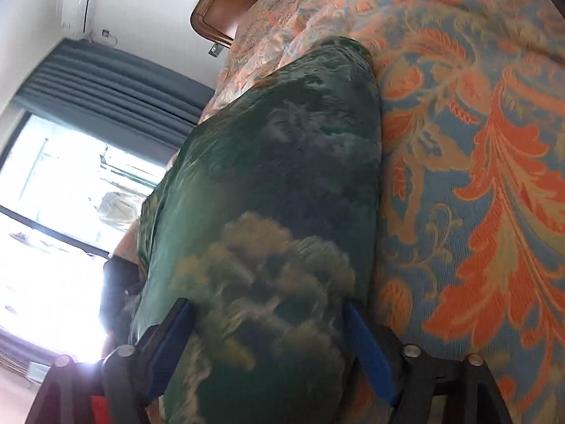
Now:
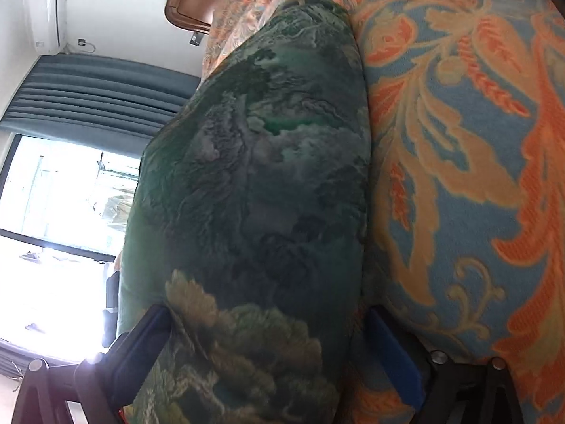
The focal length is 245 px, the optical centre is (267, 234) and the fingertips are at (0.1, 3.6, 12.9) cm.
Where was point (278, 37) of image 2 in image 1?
[321, 68]
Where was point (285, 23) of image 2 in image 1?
[325, 58]
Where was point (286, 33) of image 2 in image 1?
[327, 66]
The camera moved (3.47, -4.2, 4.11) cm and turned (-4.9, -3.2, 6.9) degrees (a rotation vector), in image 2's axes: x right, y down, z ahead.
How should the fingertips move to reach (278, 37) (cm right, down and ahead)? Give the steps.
Same point in image 1: (321, 68)
Lens distortion: too large to triangulate
Depth: about 11.1 cm
Right of the camera: about 0.6 cm
Down from the camera: about -11.7 cm
From the fingertips = (right, down, depth) - fingertips = (0.6, -11.7, 11.1) - (0.1, 3.6, 12.9) = (0.5, -15.3, -1.8) cm
Between the fingers? no
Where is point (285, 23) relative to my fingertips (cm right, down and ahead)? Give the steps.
Same point in image 1: (325, 58)
Lens distortion: too large to triangulate
Depth: about 11.7 cm
Right of the camera: about 1.2 cm
Down from the camera: about -13.9 cm
From the fingertips = (right, down, depth) - fingertips = (1.2, -13.9, 11.7) - (0.1, 3.6, 12.9) = (1.1, -17.5, -1.2) cm
Between the fingers? no
